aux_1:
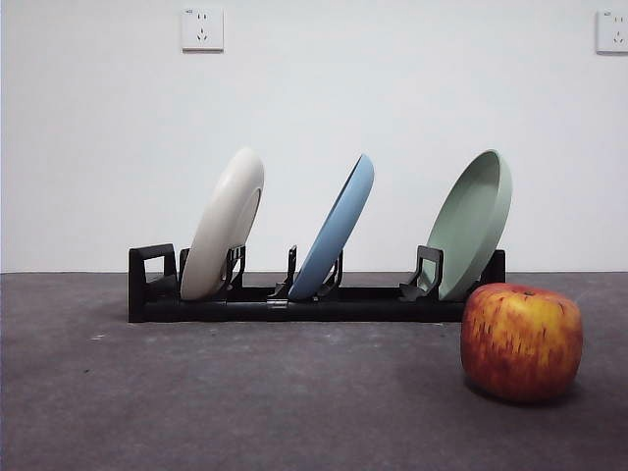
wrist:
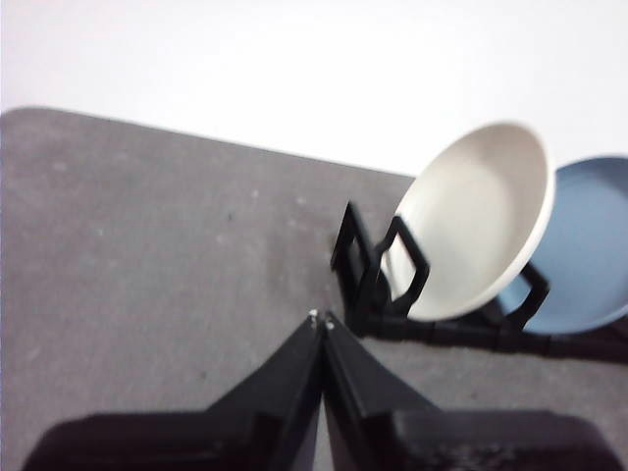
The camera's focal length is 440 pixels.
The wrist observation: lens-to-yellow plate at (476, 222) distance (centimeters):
43
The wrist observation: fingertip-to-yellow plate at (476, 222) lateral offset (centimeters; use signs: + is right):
15
